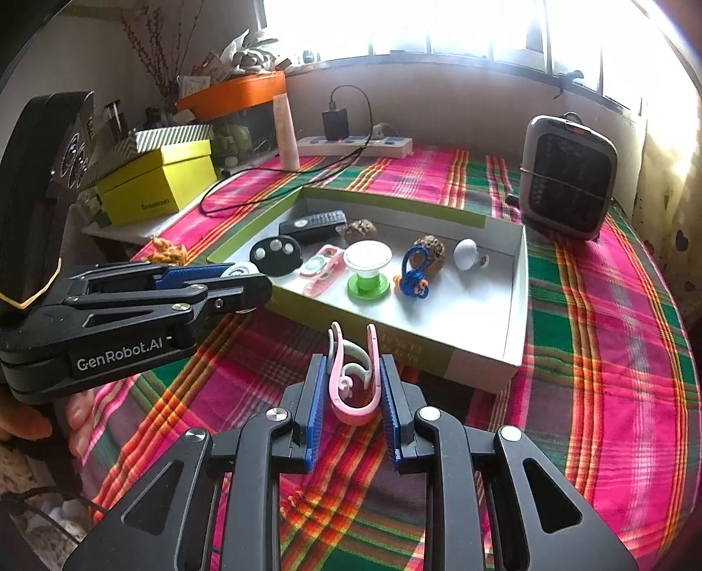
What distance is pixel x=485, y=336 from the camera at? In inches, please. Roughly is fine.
Somewhere near 7 inches.
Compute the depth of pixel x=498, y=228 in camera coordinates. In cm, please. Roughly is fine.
Roughly 21 centimeters from the viewpoint.
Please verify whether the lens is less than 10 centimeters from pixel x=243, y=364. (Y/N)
N.
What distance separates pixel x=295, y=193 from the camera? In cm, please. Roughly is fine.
28 centimeters.
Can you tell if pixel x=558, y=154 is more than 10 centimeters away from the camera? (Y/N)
Y.
